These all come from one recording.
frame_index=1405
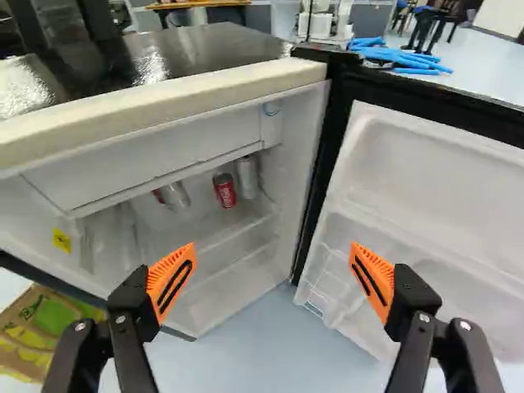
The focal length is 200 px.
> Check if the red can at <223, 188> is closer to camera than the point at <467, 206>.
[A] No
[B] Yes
A
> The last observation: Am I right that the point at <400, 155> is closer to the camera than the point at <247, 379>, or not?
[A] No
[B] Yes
B
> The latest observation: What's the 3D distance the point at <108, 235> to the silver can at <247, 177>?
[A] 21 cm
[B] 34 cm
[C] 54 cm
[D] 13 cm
B
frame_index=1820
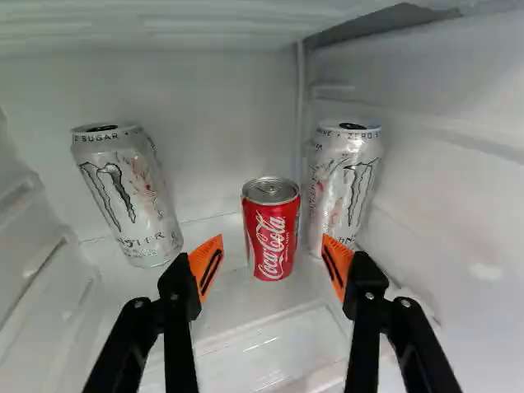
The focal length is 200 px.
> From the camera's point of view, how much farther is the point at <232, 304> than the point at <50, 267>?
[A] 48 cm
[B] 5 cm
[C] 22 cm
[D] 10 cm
D
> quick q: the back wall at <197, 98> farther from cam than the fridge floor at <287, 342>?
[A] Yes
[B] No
B
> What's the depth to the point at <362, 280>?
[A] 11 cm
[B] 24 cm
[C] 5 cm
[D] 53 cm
A
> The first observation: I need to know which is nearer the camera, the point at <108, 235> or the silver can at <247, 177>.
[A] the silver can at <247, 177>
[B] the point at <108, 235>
B
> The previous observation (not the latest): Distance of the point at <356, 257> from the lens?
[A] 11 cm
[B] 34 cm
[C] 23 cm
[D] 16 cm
D
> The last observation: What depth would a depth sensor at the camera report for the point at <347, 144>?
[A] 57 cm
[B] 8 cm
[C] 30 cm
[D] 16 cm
D
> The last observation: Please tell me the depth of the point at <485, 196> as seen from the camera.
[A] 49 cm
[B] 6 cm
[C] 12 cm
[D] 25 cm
C
